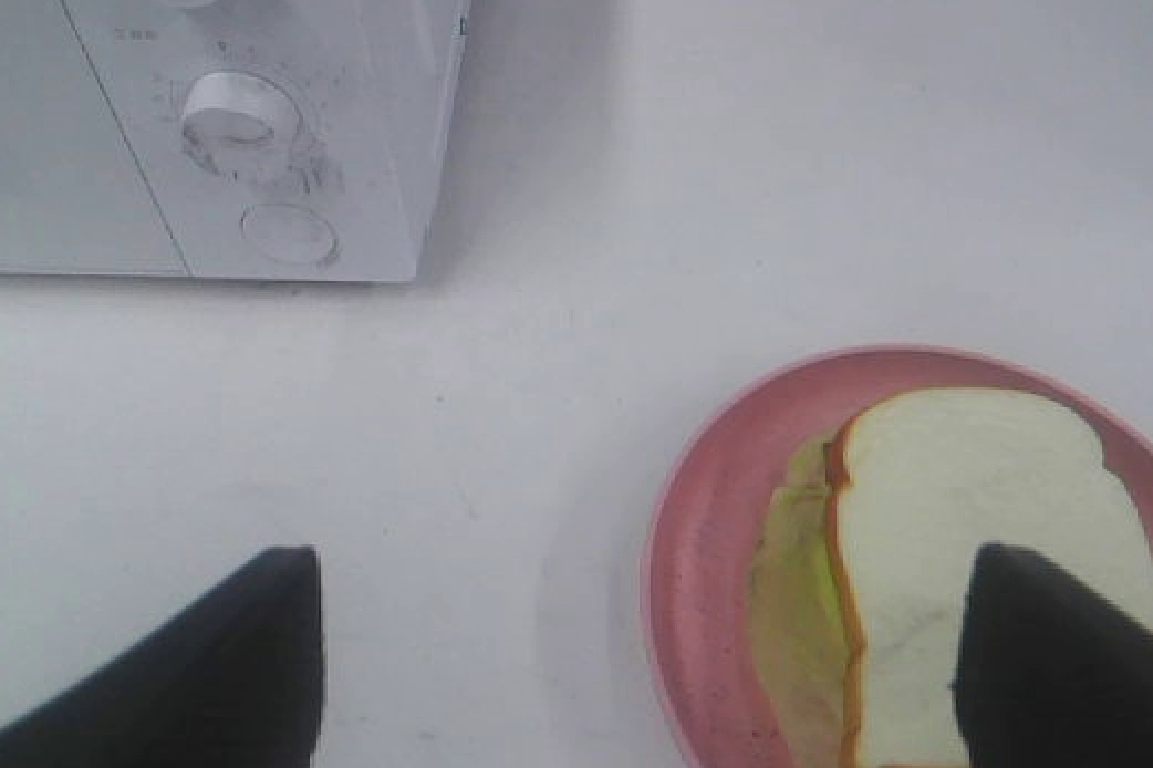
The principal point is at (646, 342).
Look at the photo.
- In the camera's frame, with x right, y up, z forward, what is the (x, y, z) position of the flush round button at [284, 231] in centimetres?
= (-14.1, 4.2, 43.4)
